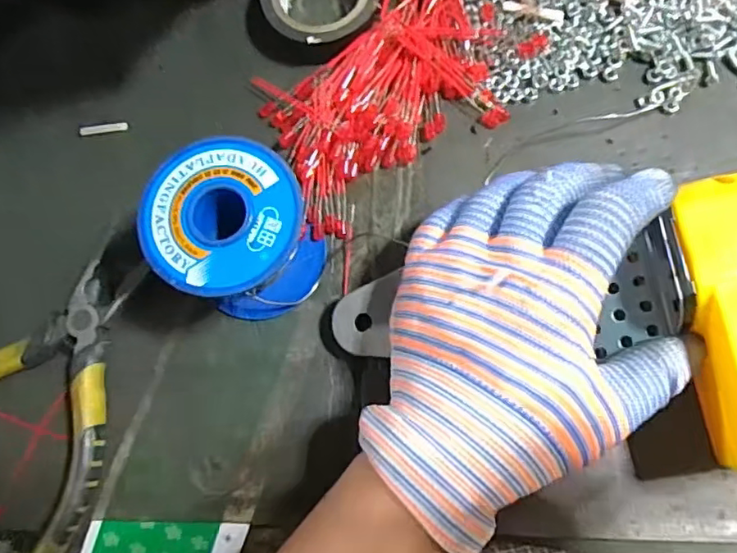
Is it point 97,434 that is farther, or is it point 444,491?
point 97,434

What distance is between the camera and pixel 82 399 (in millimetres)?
253

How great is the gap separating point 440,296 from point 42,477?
219 mm

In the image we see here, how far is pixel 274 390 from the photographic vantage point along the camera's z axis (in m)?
0.264

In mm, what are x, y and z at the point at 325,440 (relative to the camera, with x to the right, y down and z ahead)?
(-19, 73, 256)

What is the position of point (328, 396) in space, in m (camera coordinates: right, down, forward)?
(-0.018, 0.054, 0.260)

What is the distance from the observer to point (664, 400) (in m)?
0.207

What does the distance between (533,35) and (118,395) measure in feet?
0.865

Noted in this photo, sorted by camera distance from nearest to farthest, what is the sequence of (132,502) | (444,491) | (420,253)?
(444,491) < (420,253) < (132,502)

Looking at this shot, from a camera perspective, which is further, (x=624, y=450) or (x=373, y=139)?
(x=373, y=139)

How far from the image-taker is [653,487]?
0.238 m

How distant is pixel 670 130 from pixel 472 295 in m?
0.148

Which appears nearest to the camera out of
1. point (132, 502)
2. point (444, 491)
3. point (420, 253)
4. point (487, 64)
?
point (444, 491)

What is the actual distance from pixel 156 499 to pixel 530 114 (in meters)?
0.248

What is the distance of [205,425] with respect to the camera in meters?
0.261

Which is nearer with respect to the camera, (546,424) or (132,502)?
(546,424)

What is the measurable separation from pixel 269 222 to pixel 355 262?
0.063m

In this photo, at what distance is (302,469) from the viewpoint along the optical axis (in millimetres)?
254

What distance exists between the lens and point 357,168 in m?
0.278

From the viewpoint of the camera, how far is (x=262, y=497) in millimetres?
252

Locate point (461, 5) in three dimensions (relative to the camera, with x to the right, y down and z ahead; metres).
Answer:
(0.047, -0.137, 0.289)

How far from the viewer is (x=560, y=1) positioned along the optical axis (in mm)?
288

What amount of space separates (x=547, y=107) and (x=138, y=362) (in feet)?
0.757
